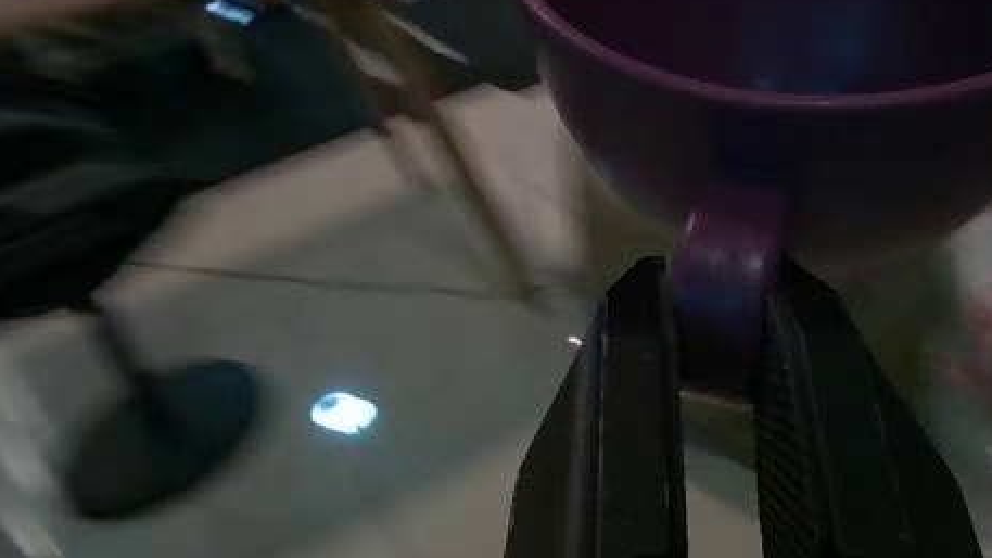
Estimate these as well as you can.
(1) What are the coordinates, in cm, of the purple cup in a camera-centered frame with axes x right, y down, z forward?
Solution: (4.2, -2.7, 16.7)
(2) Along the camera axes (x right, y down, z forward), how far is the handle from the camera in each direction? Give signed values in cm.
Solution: (1.3, 1.0, 9.5)
